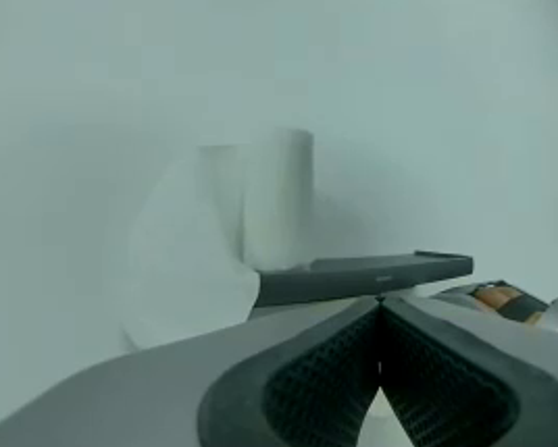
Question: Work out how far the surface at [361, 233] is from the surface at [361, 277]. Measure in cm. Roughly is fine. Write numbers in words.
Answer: Eleven centimetres

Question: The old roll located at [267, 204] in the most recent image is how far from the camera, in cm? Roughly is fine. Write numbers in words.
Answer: Twenty-five centimetres

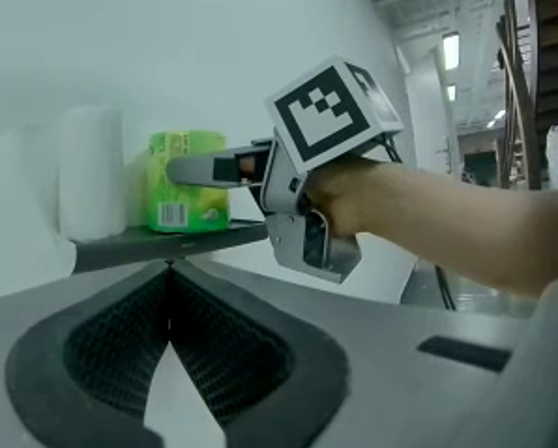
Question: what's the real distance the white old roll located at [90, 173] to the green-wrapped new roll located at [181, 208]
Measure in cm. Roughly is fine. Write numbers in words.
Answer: Ten centimetres

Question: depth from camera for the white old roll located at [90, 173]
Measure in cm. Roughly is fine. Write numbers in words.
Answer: Nineteen centimetres

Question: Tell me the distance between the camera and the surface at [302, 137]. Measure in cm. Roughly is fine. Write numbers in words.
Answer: Twenty-one centimetres

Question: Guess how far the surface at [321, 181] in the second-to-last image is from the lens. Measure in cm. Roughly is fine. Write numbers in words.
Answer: Thirty-four centimetres

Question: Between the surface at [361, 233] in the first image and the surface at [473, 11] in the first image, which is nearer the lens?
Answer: The surface at [361, 233] in the first image

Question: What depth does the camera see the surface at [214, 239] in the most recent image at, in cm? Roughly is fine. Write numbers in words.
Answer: Twenty-nine centimetres

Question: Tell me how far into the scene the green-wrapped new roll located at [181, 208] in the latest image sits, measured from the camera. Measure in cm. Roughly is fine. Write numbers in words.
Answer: Twenty-six centimetres

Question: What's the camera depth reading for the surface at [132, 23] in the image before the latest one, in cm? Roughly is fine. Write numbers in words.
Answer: Twenty-six centimetres

